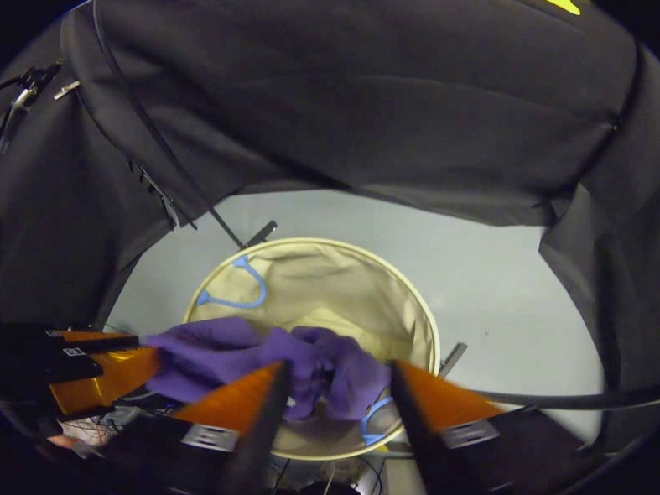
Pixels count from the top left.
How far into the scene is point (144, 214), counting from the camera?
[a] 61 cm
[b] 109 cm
[b]

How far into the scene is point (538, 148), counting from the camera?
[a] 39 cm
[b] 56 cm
[b]

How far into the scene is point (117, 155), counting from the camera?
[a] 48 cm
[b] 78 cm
[b]

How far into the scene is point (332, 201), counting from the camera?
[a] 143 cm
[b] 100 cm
[b]

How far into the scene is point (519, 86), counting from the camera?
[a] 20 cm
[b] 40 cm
[b]

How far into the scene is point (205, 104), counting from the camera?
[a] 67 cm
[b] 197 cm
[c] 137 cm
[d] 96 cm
[a]

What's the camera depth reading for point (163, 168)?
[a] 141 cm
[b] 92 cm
[b]

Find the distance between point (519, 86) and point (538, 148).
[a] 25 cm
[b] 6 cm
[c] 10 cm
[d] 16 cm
[a]

